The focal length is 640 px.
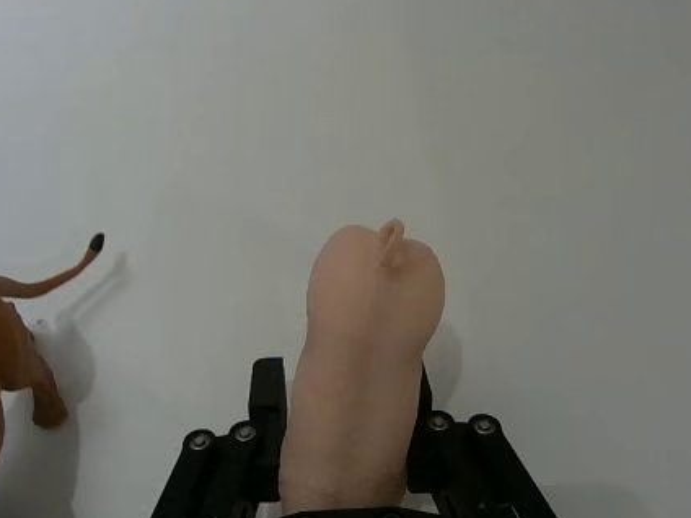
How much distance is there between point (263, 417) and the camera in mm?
154

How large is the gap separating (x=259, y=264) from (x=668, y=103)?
16.5cm

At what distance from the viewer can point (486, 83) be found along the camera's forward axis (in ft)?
0.817

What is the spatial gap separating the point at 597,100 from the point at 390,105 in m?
0.078

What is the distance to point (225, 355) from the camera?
0.196 metres

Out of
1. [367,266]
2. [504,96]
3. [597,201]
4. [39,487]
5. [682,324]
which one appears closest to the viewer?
[367,266]

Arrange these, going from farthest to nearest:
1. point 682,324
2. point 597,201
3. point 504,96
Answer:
1. point 504,96
2. point 597,201
3. point 682,324

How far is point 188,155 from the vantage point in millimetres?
233

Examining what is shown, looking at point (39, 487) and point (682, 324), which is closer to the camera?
point (39, 487)

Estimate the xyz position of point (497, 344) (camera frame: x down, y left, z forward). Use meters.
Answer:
(0.026, -0.046, 0.198)

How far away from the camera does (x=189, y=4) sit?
0.900ft

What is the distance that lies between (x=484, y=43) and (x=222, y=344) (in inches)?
6.34

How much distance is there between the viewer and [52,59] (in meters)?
0.259

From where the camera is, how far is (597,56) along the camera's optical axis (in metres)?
0.255

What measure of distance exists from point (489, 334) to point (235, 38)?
0.161 metres

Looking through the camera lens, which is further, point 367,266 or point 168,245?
point 168,245

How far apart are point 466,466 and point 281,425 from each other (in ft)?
0.140

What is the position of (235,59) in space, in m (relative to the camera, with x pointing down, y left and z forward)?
(-0.082, 0.045, 0.257)

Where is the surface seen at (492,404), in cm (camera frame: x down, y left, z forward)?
(4.2, -4.2, 18.9)

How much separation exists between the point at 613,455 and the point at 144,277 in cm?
15.0

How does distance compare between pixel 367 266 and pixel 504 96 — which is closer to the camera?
pixel 367 266

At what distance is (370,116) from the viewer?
0.792ft

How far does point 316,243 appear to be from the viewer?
215 millimetres
